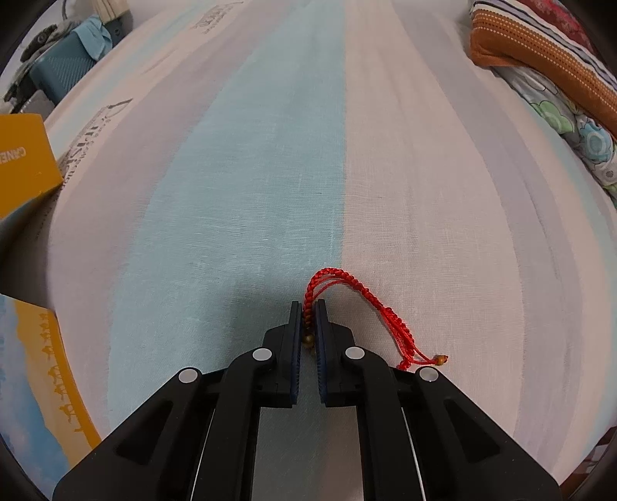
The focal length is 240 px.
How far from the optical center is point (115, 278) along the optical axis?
12.9 cm

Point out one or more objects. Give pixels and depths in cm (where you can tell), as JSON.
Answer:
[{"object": "yellow cardboard box", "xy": [23, 162]}, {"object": "teal bag", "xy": [66, 66]}, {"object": "broad striped bedsheet", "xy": [270, 162], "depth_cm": 16.7}, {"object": "rust-orange zipped fabric pouch", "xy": [540, 58]}]

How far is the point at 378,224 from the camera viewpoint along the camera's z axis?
14.7 cm

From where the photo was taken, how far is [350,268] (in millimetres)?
134

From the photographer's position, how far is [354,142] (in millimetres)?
178

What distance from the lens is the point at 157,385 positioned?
10.5 centimetres

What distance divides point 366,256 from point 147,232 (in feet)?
0.496

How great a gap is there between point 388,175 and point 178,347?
183 millimetres

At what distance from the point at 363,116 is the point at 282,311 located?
19.0cm

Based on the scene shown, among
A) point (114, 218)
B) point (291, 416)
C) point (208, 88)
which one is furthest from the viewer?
point (208, 88)

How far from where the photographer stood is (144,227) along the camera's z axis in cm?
14.5

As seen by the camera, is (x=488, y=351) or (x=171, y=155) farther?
(x=171, y=155)

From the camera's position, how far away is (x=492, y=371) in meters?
0.108

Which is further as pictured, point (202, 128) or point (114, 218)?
point (202, 128)

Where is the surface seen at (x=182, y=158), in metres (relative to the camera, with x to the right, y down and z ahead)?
(-0.106, -0.081, 0.171)

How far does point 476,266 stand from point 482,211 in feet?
0.178

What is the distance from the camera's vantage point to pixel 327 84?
0.721 feet

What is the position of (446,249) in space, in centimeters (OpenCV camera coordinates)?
(9.4, -0.2, 14.0)
